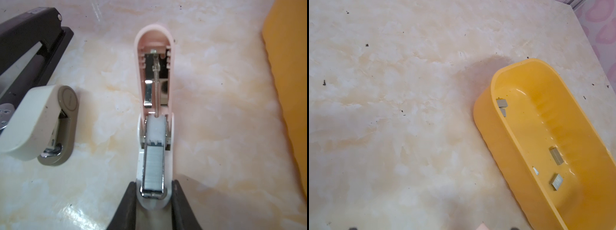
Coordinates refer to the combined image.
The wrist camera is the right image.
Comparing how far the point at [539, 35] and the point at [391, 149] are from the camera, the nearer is the point at [391, 149].
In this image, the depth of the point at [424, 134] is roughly 26.6 centimeters.
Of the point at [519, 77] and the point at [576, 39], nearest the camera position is the point at [519, 77].
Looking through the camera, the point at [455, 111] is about 30.7 centimeters away.
